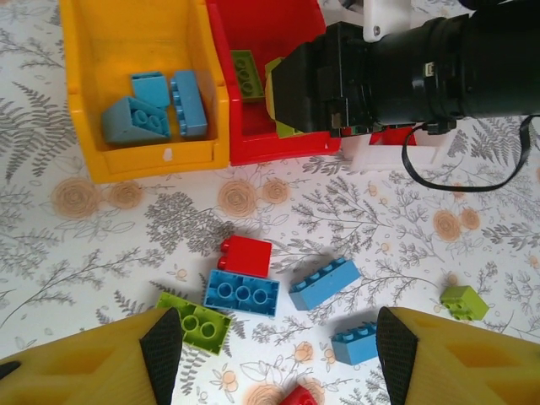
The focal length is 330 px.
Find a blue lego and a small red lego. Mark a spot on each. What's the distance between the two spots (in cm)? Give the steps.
Blue lego: at (312, 291), depth ≈ 29.8 cm
Small red lego: at (246, 256), depth ≈ 29.0 cm
Difference across the image ≈ 6.7 cm
Depth difference = 29.8 − 29.0 = 0.8 cm
Distance = √(difference across the image² + depth difference²) = √(6.7² + 0.8²) = 6.7 cm
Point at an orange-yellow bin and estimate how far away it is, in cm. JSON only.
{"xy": [116, 38], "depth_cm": 34.5}
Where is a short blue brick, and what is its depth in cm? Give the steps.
Pixel: (190, 116)
Edges: (175, 107), (201, 101)
Apparent size = √((201 − 175)² + (107 − 101)²) = 27 px
True size ≈ 2.6 cm
Depth = focal length × true size / apparent size = 330 × 2.6 / 27 = 31.8 cm
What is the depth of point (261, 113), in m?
0.37
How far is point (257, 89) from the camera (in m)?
0.37
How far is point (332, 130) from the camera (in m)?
0.22
